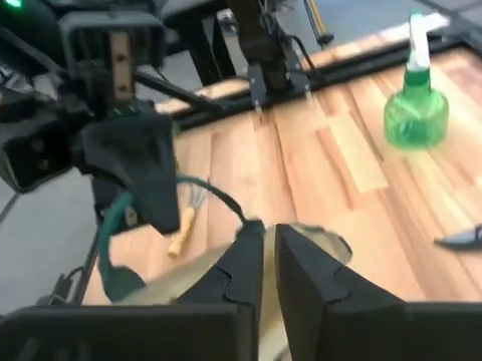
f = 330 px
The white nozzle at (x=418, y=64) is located 16.9 inches from the end effector's fingertips.
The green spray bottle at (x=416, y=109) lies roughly 17.5 inches from the fingertips.
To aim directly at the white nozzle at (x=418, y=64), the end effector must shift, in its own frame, up.
